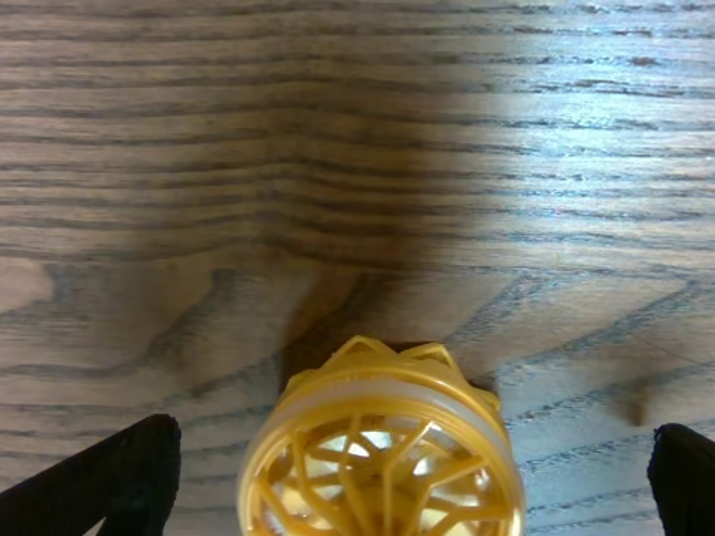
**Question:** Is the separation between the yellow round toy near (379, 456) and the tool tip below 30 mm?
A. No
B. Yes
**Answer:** B

